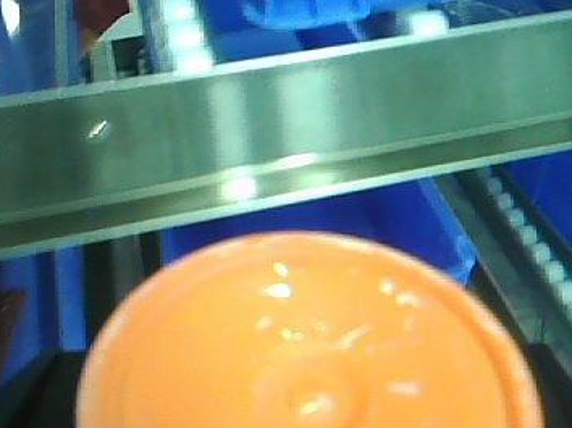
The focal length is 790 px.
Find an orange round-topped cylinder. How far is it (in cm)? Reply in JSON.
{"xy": [309, 385], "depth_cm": 8.5}
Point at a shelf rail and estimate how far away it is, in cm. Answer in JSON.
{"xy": [349, 128], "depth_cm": 45.9}
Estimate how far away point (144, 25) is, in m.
0.568
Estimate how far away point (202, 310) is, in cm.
9.1
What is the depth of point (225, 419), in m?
0.082
